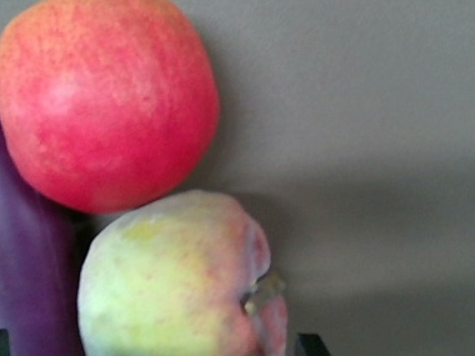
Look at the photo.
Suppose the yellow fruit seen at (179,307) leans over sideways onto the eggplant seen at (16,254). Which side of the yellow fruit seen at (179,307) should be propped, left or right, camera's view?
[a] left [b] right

a

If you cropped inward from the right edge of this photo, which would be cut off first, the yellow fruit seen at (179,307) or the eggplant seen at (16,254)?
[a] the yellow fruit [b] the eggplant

a

